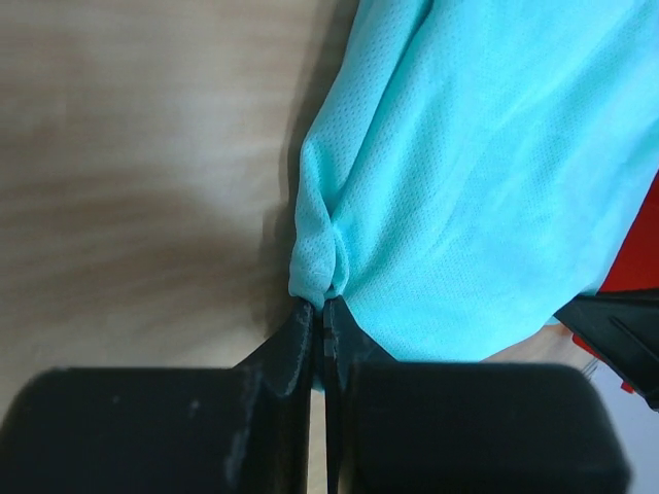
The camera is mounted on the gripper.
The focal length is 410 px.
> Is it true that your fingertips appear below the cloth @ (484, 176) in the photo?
yes
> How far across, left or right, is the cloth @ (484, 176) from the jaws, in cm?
6.8 centimeters to the right
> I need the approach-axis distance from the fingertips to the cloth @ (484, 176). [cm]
approximately 4.8 centimeters
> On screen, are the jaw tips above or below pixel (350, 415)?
above
